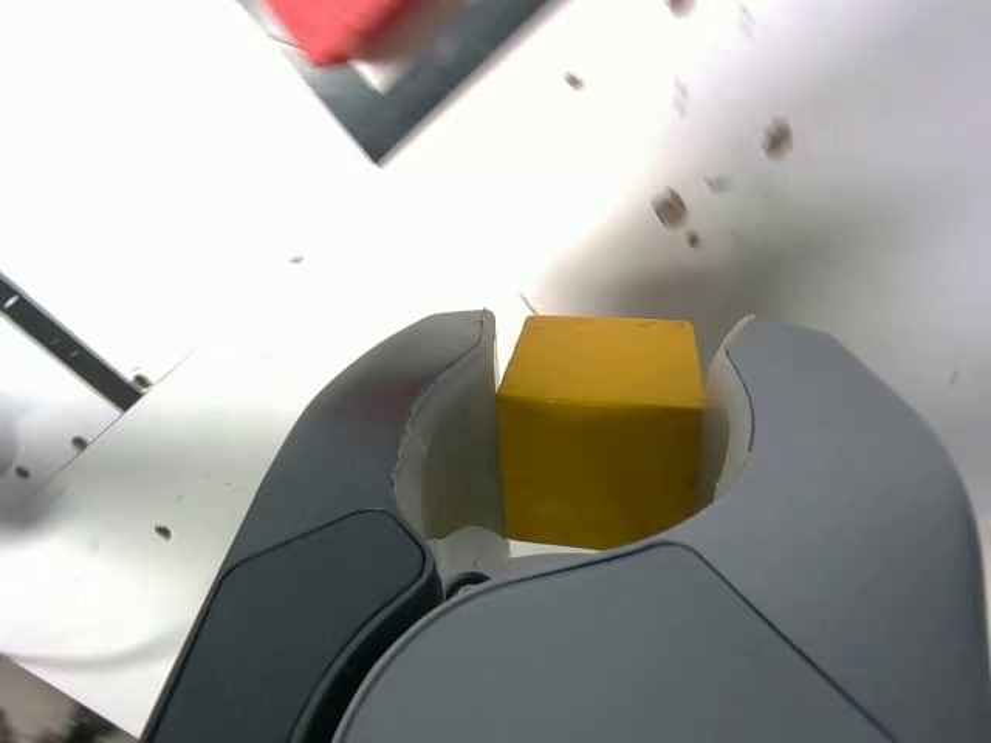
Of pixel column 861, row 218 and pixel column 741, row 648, pixel column 741, row 648 is higher.
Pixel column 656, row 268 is 0.0 cm above the table.
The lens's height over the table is 22.3 cm.
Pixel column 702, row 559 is 17.8 cm above the table.
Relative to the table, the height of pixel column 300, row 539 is 17.4 cm.
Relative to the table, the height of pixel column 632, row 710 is 19.3 cm.
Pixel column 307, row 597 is 18.1 cm above the table.
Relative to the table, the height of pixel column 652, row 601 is 18.3 cm.
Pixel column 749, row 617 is 18.4 cm above the table.
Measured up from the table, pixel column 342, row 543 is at 17.4 cm.
